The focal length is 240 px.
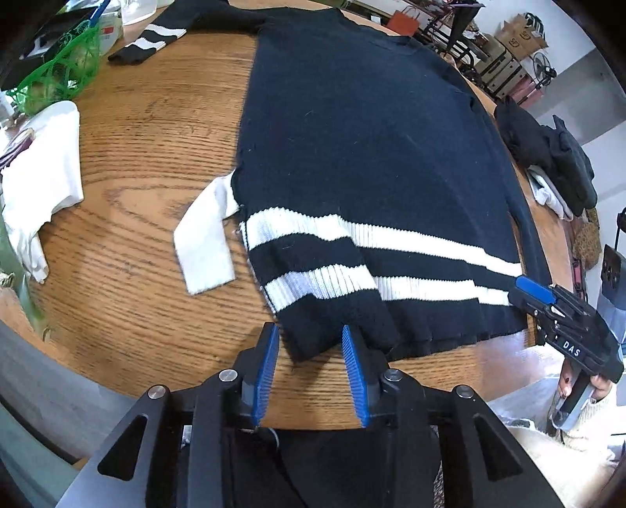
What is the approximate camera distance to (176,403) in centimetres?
6.2

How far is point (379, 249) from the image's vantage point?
154 mm

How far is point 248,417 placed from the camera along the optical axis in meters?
0.06

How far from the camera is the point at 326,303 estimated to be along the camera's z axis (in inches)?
5.34

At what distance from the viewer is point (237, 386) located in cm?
6.9

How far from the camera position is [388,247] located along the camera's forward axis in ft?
0.51

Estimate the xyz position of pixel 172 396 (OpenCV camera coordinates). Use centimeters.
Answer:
(-4.6, 4.3, 6.5)

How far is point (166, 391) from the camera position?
2.46 inches

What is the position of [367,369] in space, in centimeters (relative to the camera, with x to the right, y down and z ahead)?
(2.1, 3.6, 8.0)

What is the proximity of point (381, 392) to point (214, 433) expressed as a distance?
0.05m

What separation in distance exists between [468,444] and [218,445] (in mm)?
65

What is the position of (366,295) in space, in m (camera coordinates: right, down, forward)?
(0.033, 0.015, 0.137)

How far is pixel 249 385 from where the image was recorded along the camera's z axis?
0.227ft

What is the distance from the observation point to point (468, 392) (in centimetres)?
6.1

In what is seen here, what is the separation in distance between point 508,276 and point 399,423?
283mm
